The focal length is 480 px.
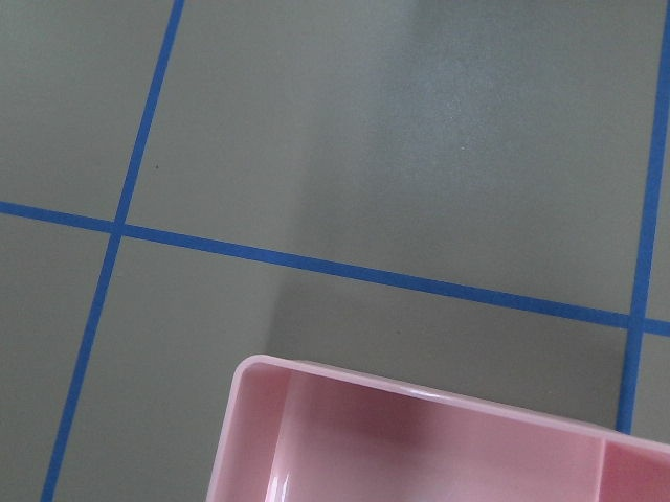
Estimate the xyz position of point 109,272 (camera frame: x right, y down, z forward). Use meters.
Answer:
(-0.188, 0.019, 0.403)

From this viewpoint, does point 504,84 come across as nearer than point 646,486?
No

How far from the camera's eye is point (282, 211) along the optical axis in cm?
39.1

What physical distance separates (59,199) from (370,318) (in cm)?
28.7

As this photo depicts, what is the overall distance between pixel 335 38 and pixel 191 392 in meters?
0.31

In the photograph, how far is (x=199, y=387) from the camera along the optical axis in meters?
0.38

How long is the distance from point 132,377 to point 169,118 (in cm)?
21.8

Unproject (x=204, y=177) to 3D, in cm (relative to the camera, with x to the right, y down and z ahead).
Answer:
(-10.9, -6.0, 40.4)

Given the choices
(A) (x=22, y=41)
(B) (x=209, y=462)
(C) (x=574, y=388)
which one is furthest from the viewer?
(A) (x=22, y=41)

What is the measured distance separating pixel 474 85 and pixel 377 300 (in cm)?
18.9

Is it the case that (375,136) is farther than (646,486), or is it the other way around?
(375,136)

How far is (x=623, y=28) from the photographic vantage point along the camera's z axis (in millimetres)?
378

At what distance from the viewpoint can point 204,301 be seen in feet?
1.27

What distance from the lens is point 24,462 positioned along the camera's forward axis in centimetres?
38.8

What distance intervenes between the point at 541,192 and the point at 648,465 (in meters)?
0.19

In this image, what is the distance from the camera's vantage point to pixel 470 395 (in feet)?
1.16

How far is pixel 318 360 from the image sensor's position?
14.59 inches

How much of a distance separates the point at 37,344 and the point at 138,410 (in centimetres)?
10.6

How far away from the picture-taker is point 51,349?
1.309 ft

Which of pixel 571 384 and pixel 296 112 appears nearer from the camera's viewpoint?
pixel 571 384

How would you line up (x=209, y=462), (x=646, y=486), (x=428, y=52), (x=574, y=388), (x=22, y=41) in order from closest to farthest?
(x=646, y=486)
(x=574, y=388)
(x=209, y=462)
(x=428, y=52)
(x=22, y=41)

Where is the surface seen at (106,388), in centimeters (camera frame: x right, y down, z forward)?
(-18.5, 11.2, 38.9)

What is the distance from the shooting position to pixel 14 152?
1.412ft
